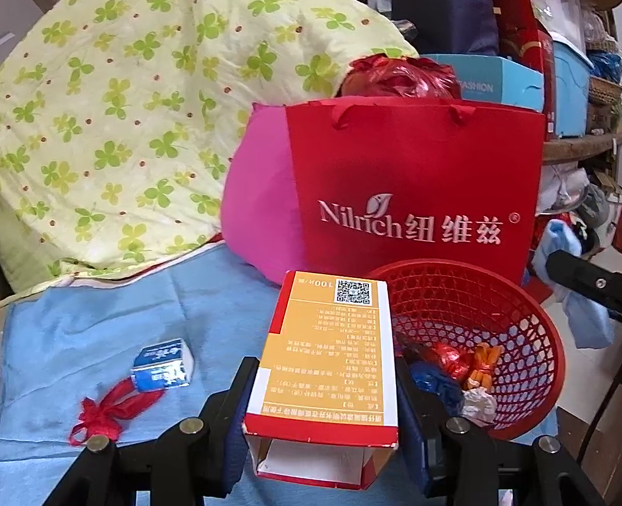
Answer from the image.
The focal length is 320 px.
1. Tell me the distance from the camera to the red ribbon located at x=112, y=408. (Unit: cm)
36.6 cm
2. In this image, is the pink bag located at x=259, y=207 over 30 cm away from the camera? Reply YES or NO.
YES
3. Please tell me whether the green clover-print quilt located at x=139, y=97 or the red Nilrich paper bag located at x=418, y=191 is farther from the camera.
the green clover-print quilt
